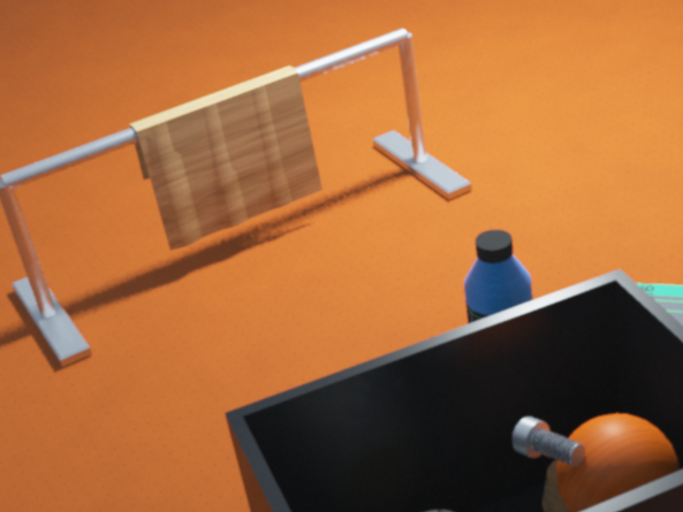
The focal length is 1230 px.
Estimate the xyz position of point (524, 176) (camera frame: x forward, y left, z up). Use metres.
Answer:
(1.327, -0.199, 0.086)

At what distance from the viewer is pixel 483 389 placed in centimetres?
87.1

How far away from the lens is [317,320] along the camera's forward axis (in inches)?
45.88

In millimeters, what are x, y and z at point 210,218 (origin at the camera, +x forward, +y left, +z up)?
(1247, 133, 38)

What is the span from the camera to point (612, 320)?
885 mm

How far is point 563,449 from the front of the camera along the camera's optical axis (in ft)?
2.571

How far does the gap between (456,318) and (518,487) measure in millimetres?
236

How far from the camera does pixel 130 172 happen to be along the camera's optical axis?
1463mm

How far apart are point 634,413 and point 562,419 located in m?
0.053

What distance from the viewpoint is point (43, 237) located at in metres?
1.366

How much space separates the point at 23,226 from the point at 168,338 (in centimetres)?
17.1

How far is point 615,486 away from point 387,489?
0.592 ft

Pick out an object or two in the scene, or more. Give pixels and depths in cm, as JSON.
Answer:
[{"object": "bolt", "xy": [545, 442], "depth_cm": 79.5}]

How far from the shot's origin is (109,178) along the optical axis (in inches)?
57.34

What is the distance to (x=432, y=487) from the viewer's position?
35.47 inches
